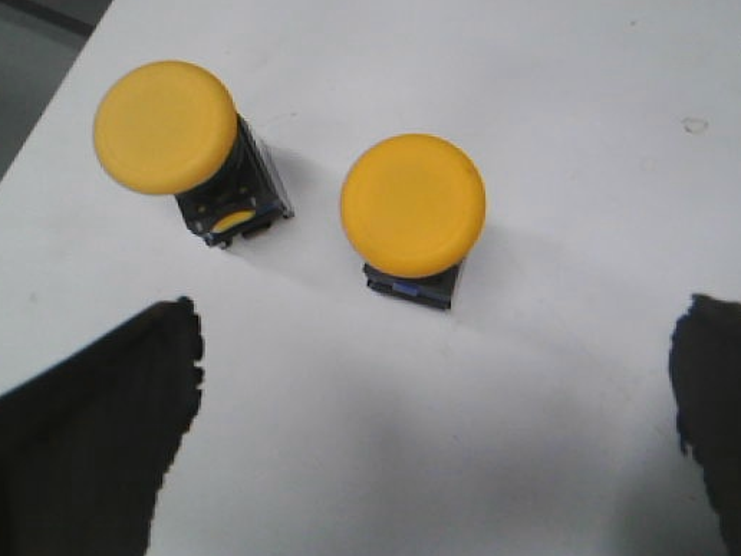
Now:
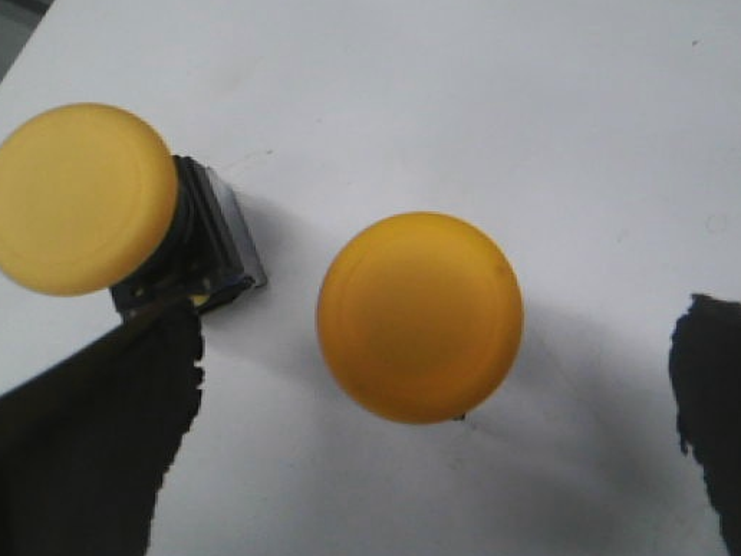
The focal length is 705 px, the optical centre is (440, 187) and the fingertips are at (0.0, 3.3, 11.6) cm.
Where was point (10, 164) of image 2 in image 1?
[117, 102]
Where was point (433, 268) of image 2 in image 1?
[422, 170]
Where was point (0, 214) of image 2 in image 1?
[110, 137]
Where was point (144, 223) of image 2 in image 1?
[215, 145]
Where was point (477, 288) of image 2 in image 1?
[453, 182]
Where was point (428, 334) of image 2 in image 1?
[418, 213]
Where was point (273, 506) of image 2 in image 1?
[301, 385]
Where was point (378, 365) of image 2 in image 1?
[383, 235]
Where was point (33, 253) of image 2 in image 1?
[135, 164]
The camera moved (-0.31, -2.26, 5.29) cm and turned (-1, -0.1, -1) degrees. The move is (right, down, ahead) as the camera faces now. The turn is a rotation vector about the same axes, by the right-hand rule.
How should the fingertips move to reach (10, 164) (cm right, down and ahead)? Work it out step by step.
Same point in image 1: (117, 102)
Lens distortion: small
Without the rotation = (117, 102) rotated by (1, 0.1, 1) degrees = (119, 84)
Disparity in x = 119 - 10 = 109 px
Pixels from centre = 119 - 440 = -321 px
Depth = (focal length * move right - pixels from centre * move ahead) / disparity = (705 * (-0.31) - (-321) * 5.29) / 109 = (-218.55 - (-1698.09)) / 109 = 1479.54 / 109 = 13.6 cm
Right of the camera = (x - centre x) * depth / focal length = (10 - 440) * 13.6 / 705 = -8.3 cm
Down from the camera = (y - centre y) * depth / focal length = (164 - 187) * 13.6 / 705 = -0.4 cm
Offset = (right, down, depth) - fingertips = (-8.3, -0.4, 13.6) - (0.0, 3.3, 11.6) = (-8.3, -3.7, 2.0) cm
Would the fingertips close on that exact spot? no
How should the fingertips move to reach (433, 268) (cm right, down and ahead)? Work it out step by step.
Same point in image 1: (422, 170)
Lens distortion: small
Without the rotation = (422, 170) rotated by (1, 0.1, 1) degrees = (424, 157)
Disparity in y = 157 - 268 = -111 px
Pixels from centre = 157 - 187 = -30 px
Depth = (focal length * move down - pixels from centre * move ahead) / disparity = (705 * (-2.26) - (-30) * 5.29) / (-111) = (-1593.3 - (-158.7)) / (-111) = -1434.6 / (-111) = 12.9 cm
Right of the camera = (x - centre x) * depth / focal length = (433 - 440) * 12.9 / 705 = -0.1 cm
Down from the camera = (y - centre y) * depth / focal length = (268 - 187) * 12.9 / 705 = 1.5 cm
Offset = (right, down, depth) - fingertips = (-0.1, 1.5, 12.9) - (0.0, 3.3, 11.6) = (-0.1, -1.8, 1.3) cm
Would the fingertips close on that exact spot? no
